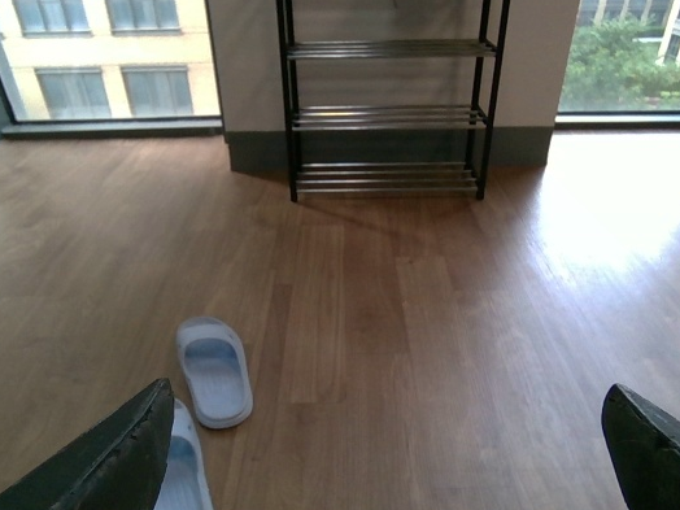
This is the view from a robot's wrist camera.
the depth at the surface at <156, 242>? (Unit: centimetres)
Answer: It's roughly 118.9 centimetres from the lens.
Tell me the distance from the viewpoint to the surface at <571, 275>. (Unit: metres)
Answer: Roughly 1.035 metres from the viewpoint.
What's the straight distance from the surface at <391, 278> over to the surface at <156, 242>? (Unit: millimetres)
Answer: 549 millimetres or so.
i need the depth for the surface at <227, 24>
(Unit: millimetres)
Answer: Estimated at 1271 millimetres.
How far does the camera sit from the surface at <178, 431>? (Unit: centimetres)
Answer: 66.9 centimetres or so.
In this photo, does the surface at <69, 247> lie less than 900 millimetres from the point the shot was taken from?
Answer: No.
